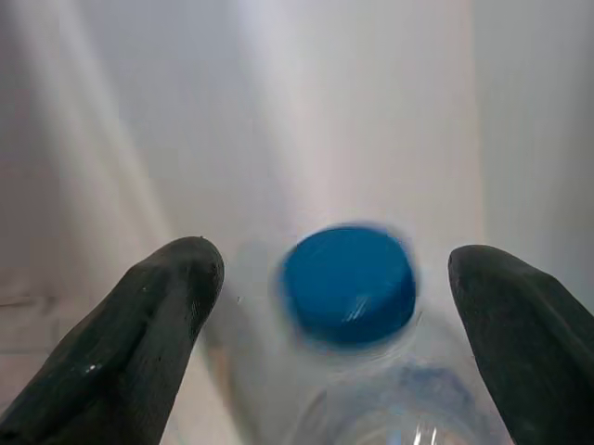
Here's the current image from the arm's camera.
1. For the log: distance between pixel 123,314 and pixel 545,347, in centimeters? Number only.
7.3
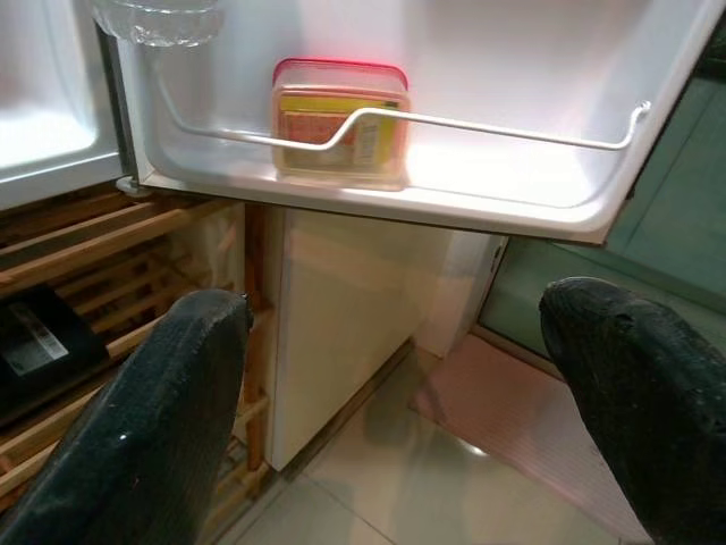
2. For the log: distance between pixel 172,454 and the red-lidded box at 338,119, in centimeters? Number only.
25.2
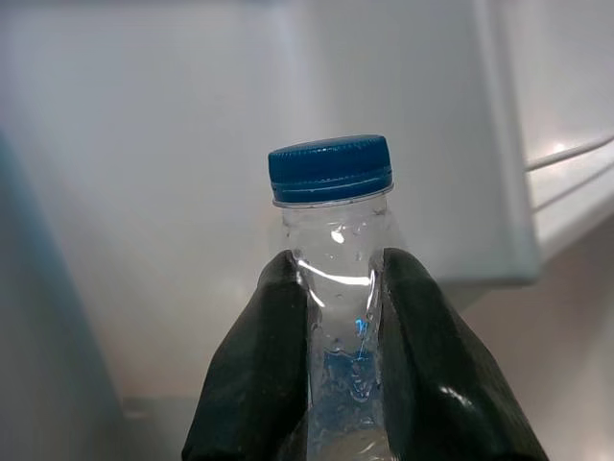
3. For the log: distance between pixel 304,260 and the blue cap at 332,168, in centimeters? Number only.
2.2
